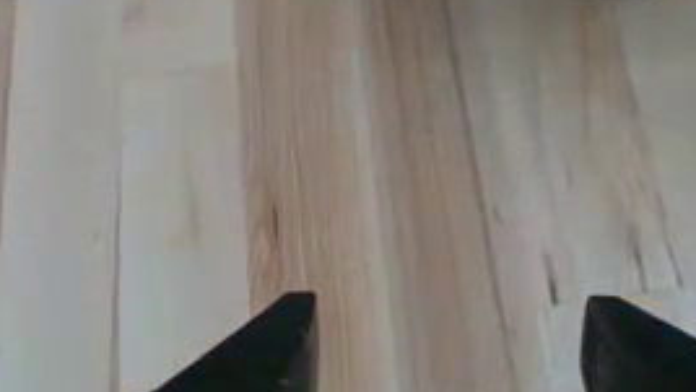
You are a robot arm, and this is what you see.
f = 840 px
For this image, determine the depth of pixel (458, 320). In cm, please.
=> About 25.5 cm.
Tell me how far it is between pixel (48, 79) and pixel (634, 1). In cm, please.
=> About 21.1 cm.
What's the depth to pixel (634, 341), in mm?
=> About 89 mm.
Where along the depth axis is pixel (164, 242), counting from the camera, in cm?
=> About 28.1 cm.
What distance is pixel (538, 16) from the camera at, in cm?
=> About 28.7 cm.
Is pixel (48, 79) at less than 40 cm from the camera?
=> Yep.
